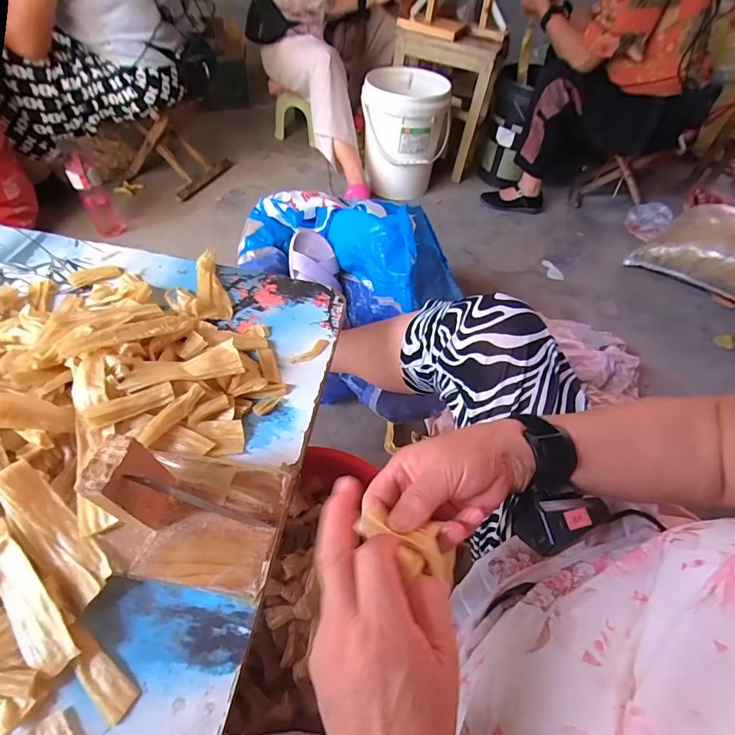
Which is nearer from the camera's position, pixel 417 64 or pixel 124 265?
pixel 124 265

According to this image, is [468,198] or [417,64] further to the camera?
[468,198]

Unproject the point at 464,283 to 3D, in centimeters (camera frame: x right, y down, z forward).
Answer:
(30.0, -26.0, 125.4)

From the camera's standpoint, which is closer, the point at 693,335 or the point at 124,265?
the point at 124,265

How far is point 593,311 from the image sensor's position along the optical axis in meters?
1.210

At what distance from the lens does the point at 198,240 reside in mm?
1225

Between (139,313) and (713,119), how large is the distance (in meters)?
2.023

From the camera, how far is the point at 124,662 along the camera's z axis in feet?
0.825

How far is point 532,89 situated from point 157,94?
1.091m

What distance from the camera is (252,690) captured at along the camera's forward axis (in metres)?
0.386

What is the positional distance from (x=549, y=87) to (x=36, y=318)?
1.324 meters

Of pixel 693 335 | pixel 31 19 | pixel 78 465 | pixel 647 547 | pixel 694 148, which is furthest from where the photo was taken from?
pixel 694 148

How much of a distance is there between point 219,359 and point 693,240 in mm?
1390

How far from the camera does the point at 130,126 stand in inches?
49.20

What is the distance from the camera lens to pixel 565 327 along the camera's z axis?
1021mm

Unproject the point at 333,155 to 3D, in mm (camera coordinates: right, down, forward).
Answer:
(-112, -690, 1314)

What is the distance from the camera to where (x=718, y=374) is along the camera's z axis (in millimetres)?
1070

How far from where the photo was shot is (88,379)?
1.068 ft

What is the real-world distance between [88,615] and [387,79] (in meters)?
1.407

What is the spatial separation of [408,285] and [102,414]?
412 millimetres

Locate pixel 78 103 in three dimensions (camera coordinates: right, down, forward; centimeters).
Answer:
(-74.7, -68.2, 104.2)

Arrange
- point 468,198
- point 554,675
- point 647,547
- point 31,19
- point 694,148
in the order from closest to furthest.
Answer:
point 554,675
point 647,547
point 31,19
point 468,198
point 694,148

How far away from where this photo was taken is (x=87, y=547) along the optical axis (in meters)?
0.269
